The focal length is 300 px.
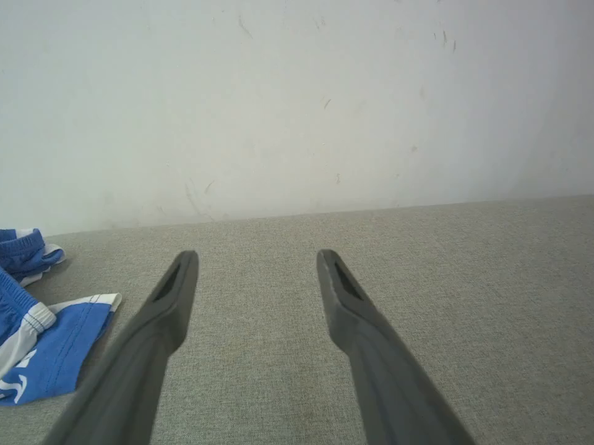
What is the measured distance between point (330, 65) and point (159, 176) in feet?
1.086

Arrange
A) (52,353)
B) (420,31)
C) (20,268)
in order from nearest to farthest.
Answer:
(52,353), (20,268), (420,31)

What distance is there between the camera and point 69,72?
0.391m

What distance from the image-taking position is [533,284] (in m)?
0.302

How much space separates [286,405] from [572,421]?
0.185m

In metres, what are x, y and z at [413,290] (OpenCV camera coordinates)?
(0.108, 0.064, 0.296)

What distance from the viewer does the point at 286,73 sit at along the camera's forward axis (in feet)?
1.433

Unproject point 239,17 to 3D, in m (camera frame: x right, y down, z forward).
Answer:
(-0.075, -0.269, 0.384)

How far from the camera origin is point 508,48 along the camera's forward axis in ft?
1.493

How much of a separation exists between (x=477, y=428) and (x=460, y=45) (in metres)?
0.473

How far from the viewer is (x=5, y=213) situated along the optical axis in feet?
1.682

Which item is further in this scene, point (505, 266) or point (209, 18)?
point (209, 18)

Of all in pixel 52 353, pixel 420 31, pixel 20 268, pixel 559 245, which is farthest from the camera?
pixel 420 31

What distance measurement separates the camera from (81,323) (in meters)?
0.246

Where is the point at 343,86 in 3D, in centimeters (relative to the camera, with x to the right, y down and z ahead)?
(6.9, -20.5, 46.0)

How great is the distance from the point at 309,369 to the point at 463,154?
0.493m

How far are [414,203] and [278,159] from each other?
0.935ft

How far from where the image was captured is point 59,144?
17.76 inches

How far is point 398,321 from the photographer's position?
0.869ft

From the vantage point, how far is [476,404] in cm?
21.1

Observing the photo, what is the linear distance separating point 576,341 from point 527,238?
0.494ft

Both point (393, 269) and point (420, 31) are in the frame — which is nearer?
point (393, 269)

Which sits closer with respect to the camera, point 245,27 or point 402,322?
point 402,322
